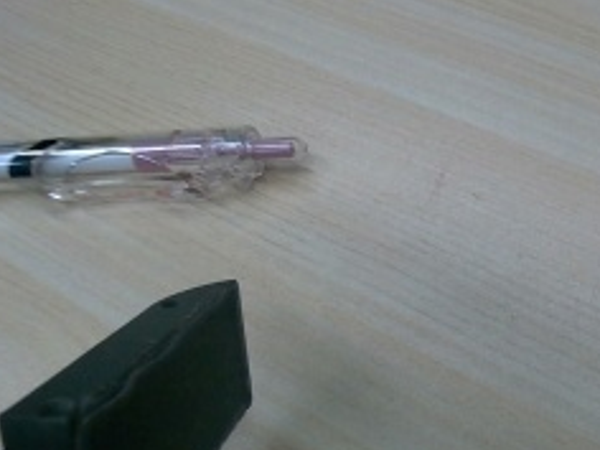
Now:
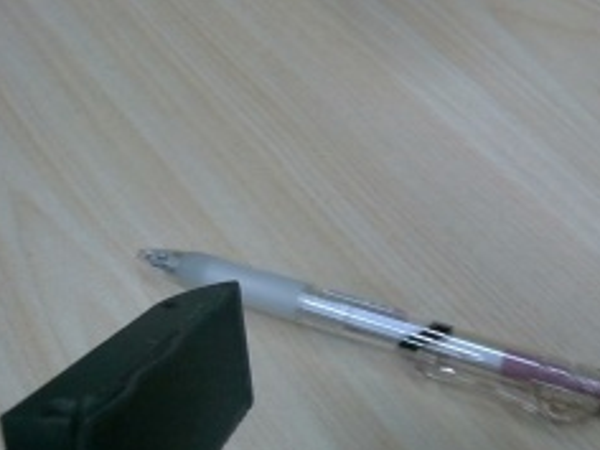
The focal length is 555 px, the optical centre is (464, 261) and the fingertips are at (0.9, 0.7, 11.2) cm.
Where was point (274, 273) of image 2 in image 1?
out of view
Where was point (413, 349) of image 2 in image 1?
[34, 179]
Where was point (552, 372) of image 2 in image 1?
[186, 149]
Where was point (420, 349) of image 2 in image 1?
[39, 176]
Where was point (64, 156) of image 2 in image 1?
out of view
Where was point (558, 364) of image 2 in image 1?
[193, 138]
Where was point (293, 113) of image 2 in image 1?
out of view
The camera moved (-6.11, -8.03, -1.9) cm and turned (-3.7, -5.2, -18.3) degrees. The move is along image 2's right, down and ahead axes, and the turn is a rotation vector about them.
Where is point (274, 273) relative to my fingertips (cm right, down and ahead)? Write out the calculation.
Same point in image 1: out of view, so can't triangulate
Depth ≈ 16.1 cm
Right of the camera = (x − centre x) × depth / focal length = (274 − 464) × 16.1 / 555 = -5.5 cm
Down from the camera = (y − centre y) × depth / focal length = (273 − 261) × 16.1 / 555 = 0.3 cm
From the fingertips = (right, down, depth) − fingertips = (-5.5, 0.3, 16.1) − (0.9, 0.7, 11.2) = (-6.4, -0.4, 4.9) cm
Between the fingers? no
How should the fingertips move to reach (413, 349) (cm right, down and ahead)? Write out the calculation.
Same point in image 1: (34, 179)
Lens distortion: small
Without the rotation = (34, 179) rotated by (3.7, 5.2, 18.3) degrees = (152, 30)
Shift in y = 30 − 349 = -319 px
Pixels from centre = 30 − 261 = -231 px
Depth = (focal length × move down − pixels from centre × move ahead) / shift = (555 × (-8.03) − (-231) × (-1.9)) / (-319) = (-4456.65 − 438.9) / (-319) = -4895.55 / (-319) = 15.3 cm
Right of the camera = (x − centre x) × depth / focal length = (413 − 464) × 15.3 / 555 = -1.4 cm
Down from the camera = (y − centre y) × depth / focal length = (349 − 261) × 15.3 / 555 = 2.4 cm
From the fingertips = (right, down, depth) − fingertips = (-1.4, 2.4, 15.3) − (0.9, 0.7, 11.2) = (-2.3, 1.7, 4.1) cm
Between the fingers? no
